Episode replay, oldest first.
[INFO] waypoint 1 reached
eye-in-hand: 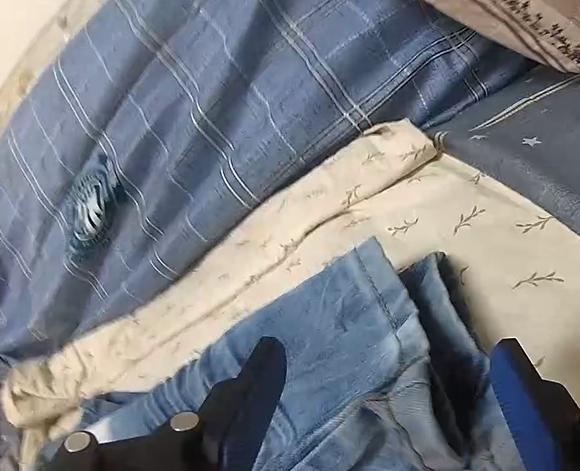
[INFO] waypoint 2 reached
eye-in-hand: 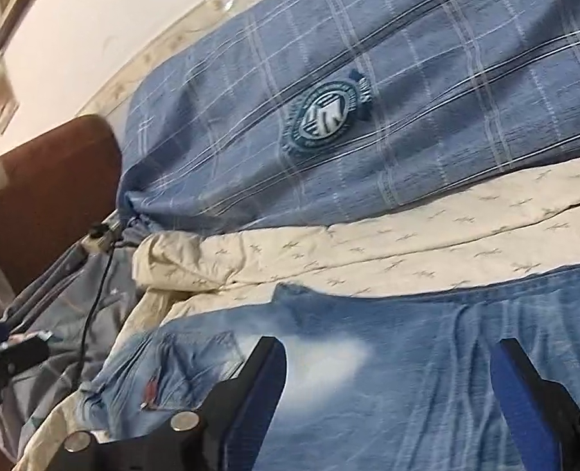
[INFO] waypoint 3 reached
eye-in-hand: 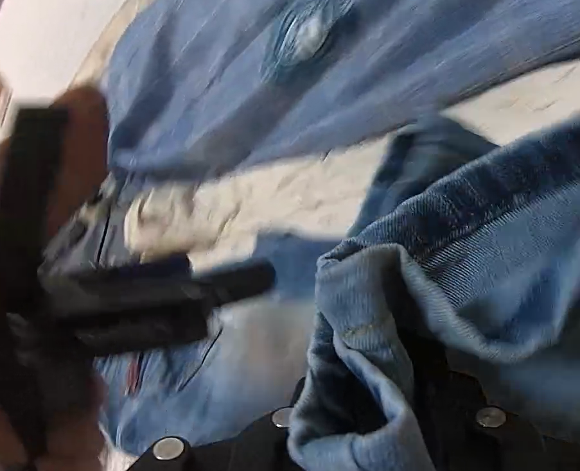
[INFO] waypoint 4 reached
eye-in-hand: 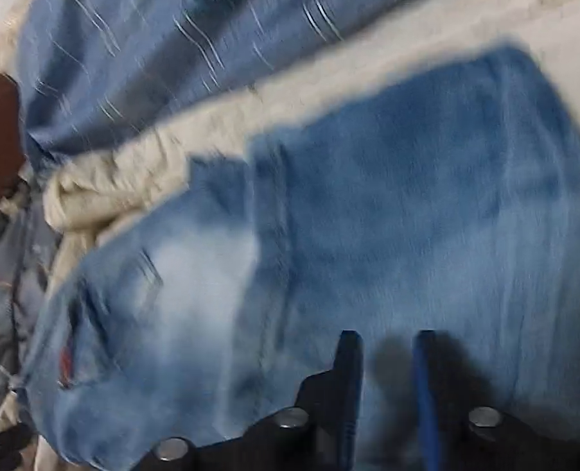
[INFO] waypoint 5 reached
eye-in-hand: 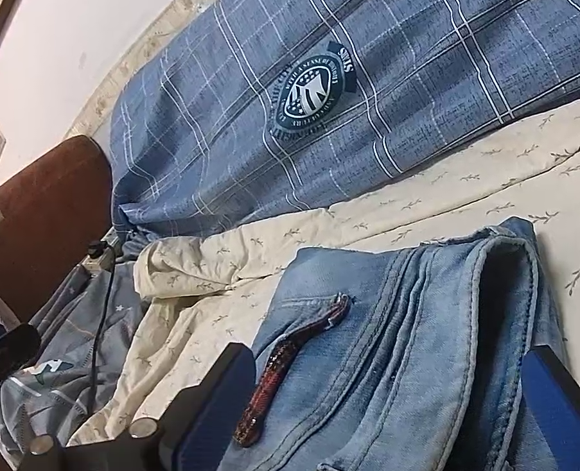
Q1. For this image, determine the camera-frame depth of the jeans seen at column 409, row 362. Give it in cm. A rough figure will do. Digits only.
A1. 19

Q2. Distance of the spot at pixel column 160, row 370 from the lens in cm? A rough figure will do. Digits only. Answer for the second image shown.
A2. 39

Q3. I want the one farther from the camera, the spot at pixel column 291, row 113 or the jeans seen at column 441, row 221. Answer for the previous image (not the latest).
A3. spot at pixel column 291, row 113

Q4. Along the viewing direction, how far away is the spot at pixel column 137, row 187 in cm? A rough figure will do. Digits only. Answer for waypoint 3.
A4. 77

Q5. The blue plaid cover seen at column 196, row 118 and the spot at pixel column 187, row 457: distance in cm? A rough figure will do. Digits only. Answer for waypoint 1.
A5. 47

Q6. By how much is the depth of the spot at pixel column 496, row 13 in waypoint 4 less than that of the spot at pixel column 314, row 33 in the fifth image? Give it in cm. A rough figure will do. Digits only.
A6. 30

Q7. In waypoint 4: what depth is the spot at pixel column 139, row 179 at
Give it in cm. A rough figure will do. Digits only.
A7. 50

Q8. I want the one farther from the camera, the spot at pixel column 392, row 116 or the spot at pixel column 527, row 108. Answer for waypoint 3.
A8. spot at pixel column 392, row 116

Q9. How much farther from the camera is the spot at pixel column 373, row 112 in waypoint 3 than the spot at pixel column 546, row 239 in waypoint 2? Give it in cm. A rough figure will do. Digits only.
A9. 14

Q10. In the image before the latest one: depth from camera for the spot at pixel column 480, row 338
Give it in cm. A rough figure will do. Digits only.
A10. 11

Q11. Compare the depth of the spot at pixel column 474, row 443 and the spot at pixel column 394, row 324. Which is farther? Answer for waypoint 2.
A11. spot at pixel column 394, row 324

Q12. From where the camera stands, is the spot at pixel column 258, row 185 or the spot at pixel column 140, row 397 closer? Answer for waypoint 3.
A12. spot at pixel column 140, row 397

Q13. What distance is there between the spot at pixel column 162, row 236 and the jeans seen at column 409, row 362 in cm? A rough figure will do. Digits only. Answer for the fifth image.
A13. 64

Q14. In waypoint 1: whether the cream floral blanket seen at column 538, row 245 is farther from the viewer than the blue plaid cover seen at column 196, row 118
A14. Nope

